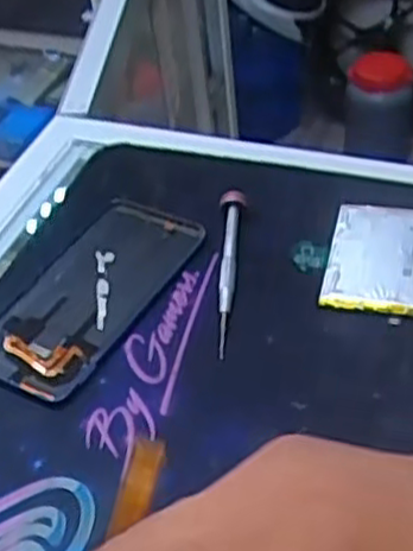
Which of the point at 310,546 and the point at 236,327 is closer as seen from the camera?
the point at 310,546

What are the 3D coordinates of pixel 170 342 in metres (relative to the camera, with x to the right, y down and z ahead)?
(-0.020, 0.038, 0.459)

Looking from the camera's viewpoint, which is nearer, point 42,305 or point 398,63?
point 42,305

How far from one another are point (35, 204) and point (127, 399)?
22.4cm

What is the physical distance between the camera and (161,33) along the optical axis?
3.741 ft

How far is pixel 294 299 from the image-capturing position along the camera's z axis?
46.6 centimetres

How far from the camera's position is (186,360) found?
444 mm

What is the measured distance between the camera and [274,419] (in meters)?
0.409

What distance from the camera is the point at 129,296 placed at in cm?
48.9

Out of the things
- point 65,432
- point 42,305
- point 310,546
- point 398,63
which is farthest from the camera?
point 398,63

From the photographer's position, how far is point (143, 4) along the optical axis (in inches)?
41.99

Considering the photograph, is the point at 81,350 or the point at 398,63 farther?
the point at 398,63

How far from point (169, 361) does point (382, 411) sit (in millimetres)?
119

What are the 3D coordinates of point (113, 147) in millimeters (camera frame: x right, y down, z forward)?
(-68, -92, 623)

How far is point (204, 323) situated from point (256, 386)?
56 mm

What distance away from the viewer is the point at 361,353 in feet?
1.428

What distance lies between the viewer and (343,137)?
2656 mm

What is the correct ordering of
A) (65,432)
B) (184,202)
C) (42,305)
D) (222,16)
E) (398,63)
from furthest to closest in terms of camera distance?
(398,63), (222,16), (184,202), (42,305), (65,432)

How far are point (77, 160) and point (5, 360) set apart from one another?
0.209 m

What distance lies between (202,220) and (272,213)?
0.044m

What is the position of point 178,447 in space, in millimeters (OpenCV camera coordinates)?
(-14, 85, 400)

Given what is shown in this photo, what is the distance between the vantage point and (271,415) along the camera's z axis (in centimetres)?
41.1
